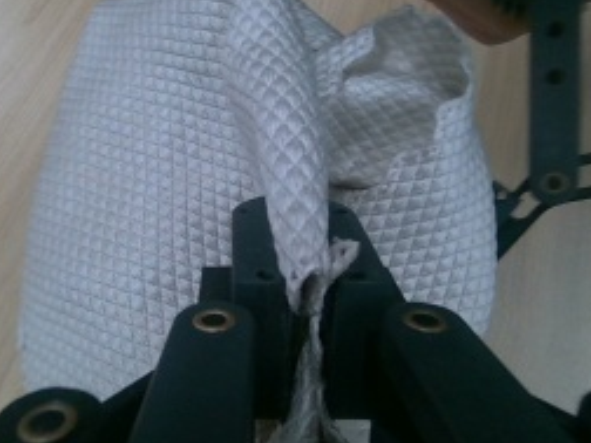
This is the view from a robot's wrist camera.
distance from camera to the surface at x=411, y=371 (cm) = 6.4
farther from viewpoint the surface at x=45, y=108 vs the surface at x=177, y=256 = surface at x=45, y=108
proximity winner the surface at x=162, y=259 vs the surface at x=556, y=397 = surface at x=162, y=259
depth at the surface at x=233, y=336 (cm) = 6.7
3D distance between the surface at x=162, y=259 and the surface at x=338, y=191 (cm) = 4.7
measured distance the surface at x=45, y=108 to the surface at x=177, y=256 (cm) = 19.7
range the surface at x=411, y=371 to the surface at x=556, y=397 (cm) = 19.7
the surface at x=338, y=191 depth (from camera) (cm) = 11.4
